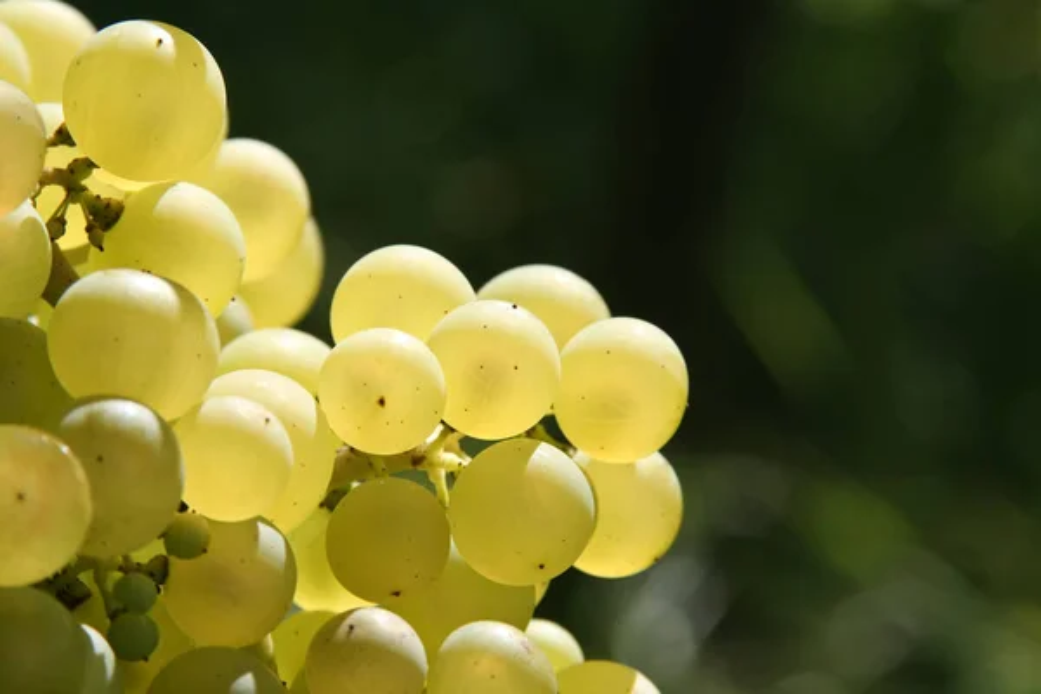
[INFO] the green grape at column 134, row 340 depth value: 181 millimeters
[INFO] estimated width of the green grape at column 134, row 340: 16 millimeters
